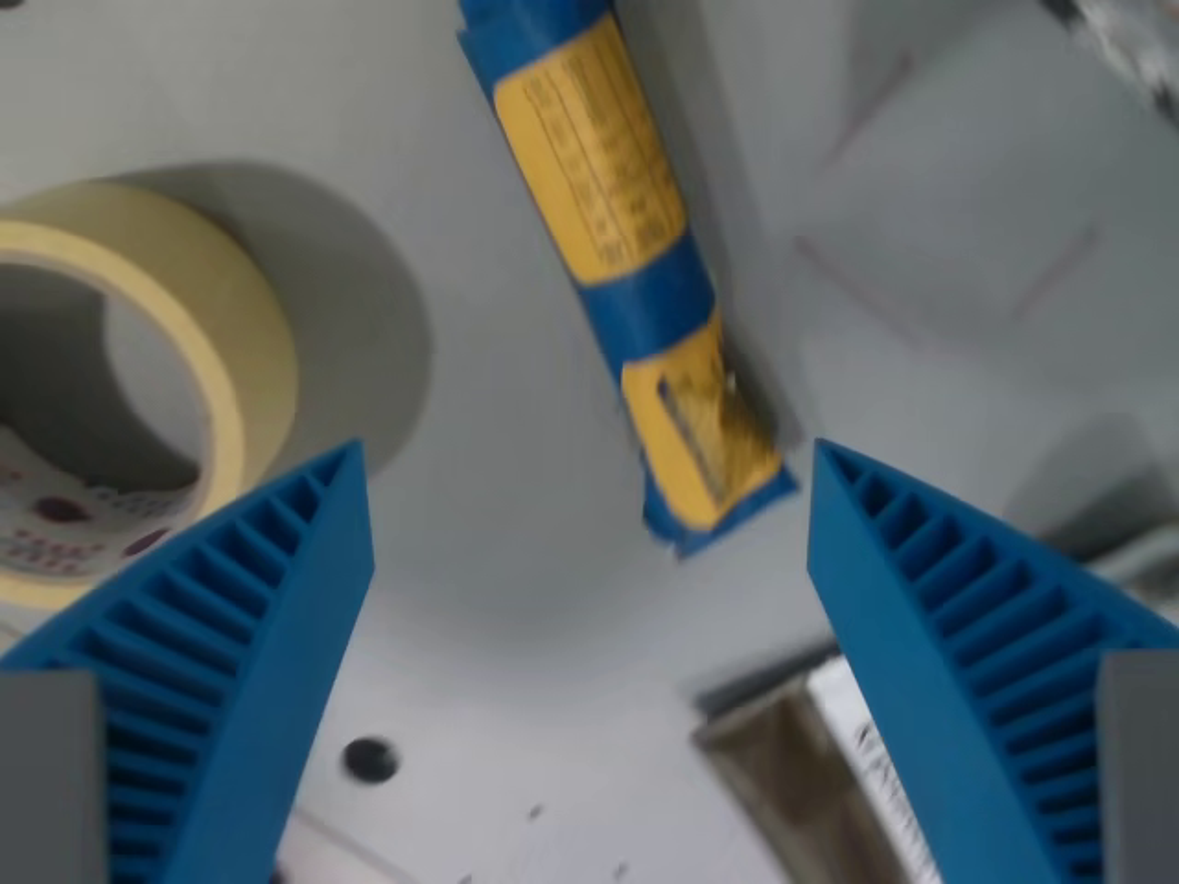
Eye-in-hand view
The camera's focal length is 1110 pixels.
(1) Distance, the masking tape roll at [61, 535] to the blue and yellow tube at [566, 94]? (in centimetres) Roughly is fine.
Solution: Roughly 17 cm in a straight line.
